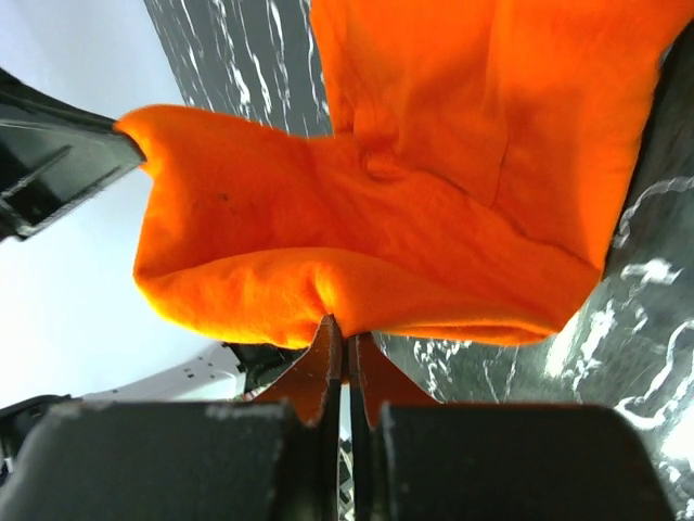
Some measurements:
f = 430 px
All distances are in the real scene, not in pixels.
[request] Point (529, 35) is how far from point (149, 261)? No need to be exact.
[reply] Roughly 18 cm.
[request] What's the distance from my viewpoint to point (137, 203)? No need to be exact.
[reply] Roughly 72 cm.
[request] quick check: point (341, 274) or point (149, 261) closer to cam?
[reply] Point (341, 274).
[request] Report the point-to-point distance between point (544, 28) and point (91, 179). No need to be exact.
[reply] Roughly 22 cm.
